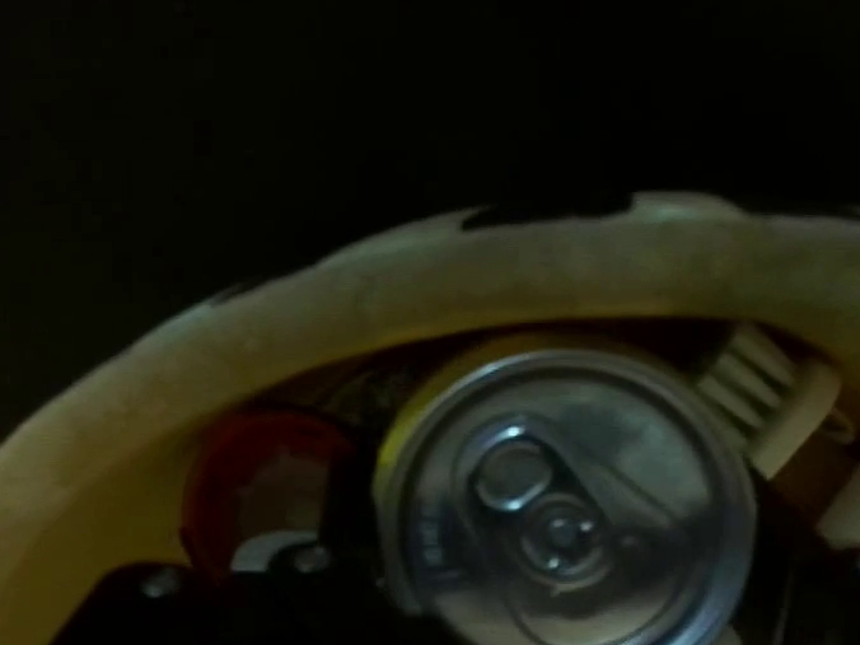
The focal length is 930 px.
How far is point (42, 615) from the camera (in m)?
0.195
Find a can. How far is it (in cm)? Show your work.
Position in the image: (562, 480)
Endpoints: (413, 394), (723, 629)
Span in the image = sqrt((723 - 413)^2 + (629 - 394)^2) = 389 px
Actual span: about 5.7 cm
Depth = focal length * actual span / span in the image = 930 * 5.7 / 389 = 13.6 cm
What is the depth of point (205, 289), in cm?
30.4
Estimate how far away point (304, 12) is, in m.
0.252
